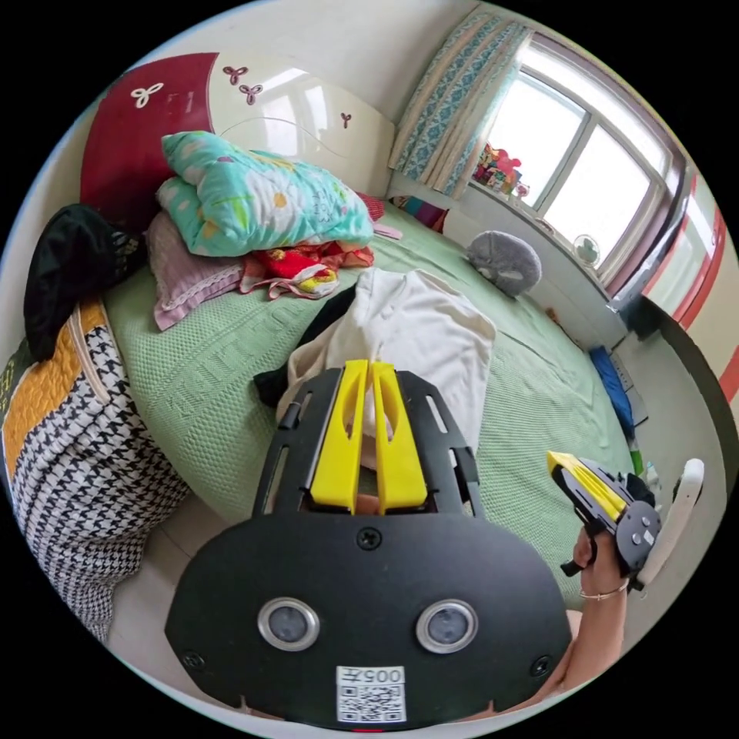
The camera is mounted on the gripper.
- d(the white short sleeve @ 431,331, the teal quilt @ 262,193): 34.0 cm
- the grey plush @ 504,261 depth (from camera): 96.2 cm
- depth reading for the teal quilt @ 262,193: 23.6 cm
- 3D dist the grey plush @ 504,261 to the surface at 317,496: 133.7 cm
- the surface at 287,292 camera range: 40.2 cm
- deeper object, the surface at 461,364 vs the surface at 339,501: the surface at 461,364
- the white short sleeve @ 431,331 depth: 30.3 cm
